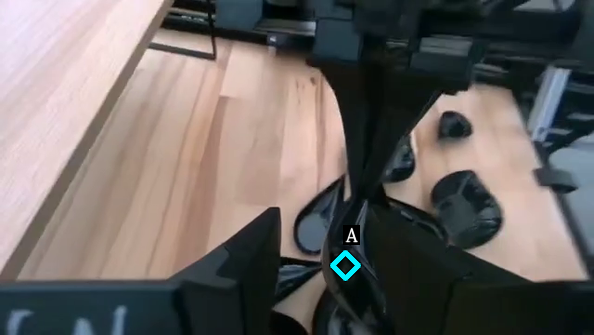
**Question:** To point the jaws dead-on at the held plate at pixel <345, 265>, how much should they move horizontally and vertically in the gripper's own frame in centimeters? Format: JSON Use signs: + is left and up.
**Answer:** {"left_cm": -1.2, "up_cm": -3.5}

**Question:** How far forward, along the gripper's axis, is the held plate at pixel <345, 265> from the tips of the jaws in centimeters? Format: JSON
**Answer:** {"answer_cm": 2.1}

